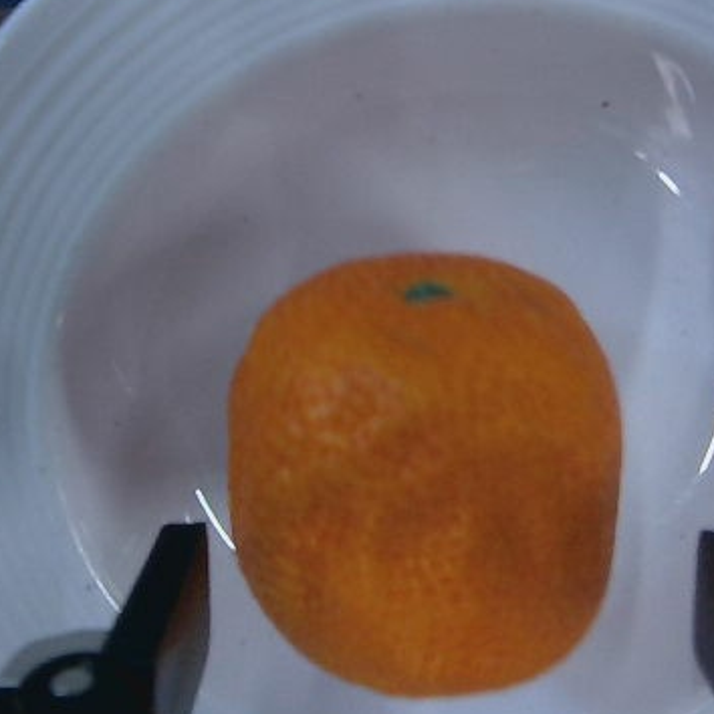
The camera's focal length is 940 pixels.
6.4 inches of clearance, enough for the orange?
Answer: yes
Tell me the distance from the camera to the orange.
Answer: 5.9 inches from the camera.
